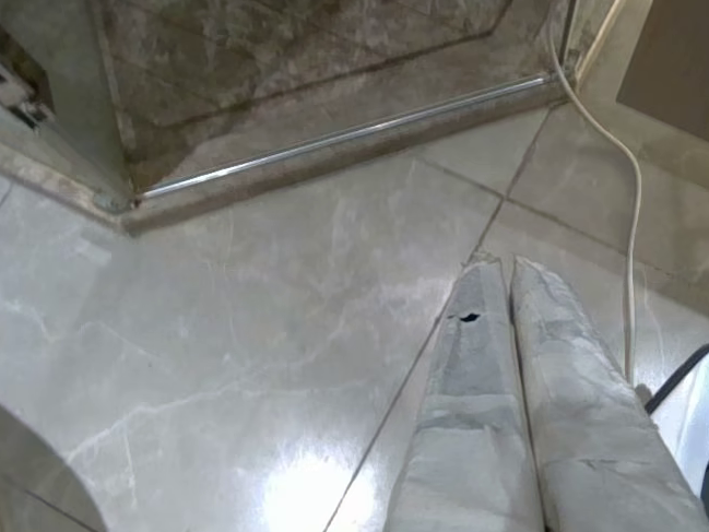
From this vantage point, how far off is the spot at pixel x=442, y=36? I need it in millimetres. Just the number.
942
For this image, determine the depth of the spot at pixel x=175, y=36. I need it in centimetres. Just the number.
98.3
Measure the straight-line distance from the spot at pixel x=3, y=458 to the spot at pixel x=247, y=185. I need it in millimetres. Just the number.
415
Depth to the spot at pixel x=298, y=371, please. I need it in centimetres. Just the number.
83.4
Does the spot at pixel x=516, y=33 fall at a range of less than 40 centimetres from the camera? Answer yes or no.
No
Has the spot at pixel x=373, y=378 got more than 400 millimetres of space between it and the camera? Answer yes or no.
Yes
